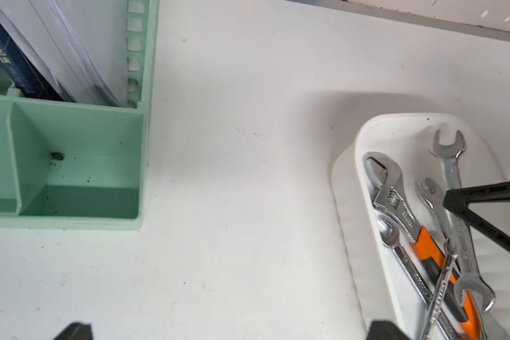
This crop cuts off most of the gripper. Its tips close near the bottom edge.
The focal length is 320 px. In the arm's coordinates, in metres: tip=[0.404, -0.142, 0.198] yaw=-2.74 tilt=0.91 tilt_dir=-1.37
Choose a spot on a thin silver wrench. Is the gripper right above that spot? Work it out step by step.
Thin silver wrench: at (438, 295)
Where the gripper would land: (176, 313)
Gap right in the picture ≈ 0.249 m
Gap up in the picture ≈ 0.013 m
Picture right, in the arm's axes = (cos(yaw), sin(yaw)) = (cos(-2.74), sin(-2.74)) = (-0.920, -0.391)
Picture up, in the arm's axes = (-sin(yaw), cos(yaw)) = (0.391, -0.920)
Move = gap right × picture right + gap up × picture up = 0.249 × (-0.920, -0.391) + 0.013 × (0.391, -0.920) = (-0.224, -0.109) m
Goal = tip + move = (0.404, -0.142) + (-0.224, -0.109) = (0.180, -0.251) m
Distance to move = √((-0.224)² + (-0.109)²) = 0.249 m
Lined up (within 0.02 m)? 0.249 ≥ 0.02, so no
